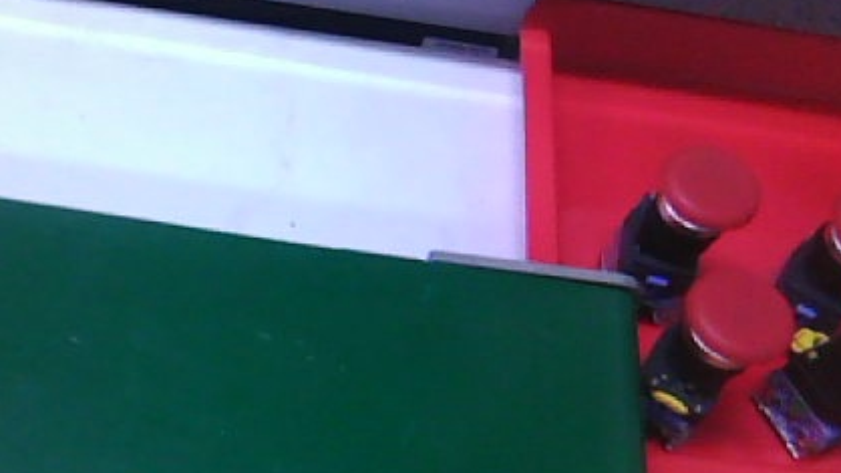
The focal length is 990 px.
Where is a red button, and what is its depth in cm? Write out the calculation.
Location: (709, 188)
Edges: (676, 152), (745, 222)
Apparent size = sqrt((745 - 676)^2 + (222 - 152)^2) = 98 px
Actual size ≈ 3.6 cm
Depth = focal length * actual size / apparent size = 990 * 3.6 / 98 = 36.4 cm
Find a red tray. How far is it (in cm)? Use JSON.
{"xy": [632, 83], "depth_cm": 49.1}
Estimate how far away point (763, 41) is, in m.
0.459
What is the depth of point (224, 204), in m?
0.441
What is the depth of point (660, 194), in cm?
37.7
